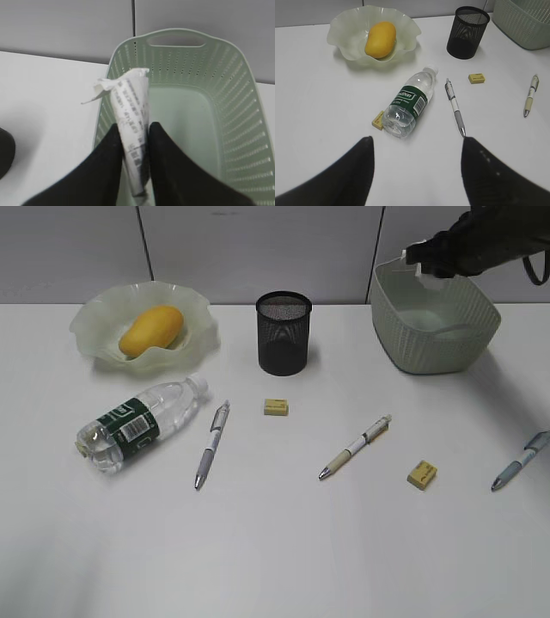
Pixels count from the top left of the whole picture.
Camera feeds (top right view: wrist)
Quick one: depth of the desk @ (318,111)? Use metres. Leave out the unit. 0.406
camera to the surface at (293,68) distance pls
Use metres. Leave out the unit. 0.474
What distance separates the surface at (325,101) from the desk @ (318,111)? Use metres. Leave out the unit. 0.025
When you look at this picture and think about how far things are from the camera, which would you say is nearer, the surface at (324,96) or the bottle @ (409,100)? bottle @ (409,100)
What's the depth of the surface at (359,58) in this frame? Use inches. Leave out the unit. 17.7
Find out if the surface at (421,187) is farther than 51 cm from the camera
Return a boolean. False
